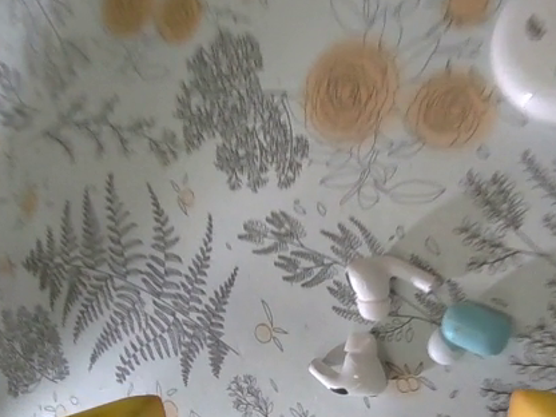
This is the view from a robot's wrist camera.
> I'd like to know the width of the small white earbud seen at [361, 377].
Maybe 2.1 cm.
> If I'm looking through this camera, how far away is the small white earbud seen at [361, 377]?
It's roughly 18.2 cm from the lens.
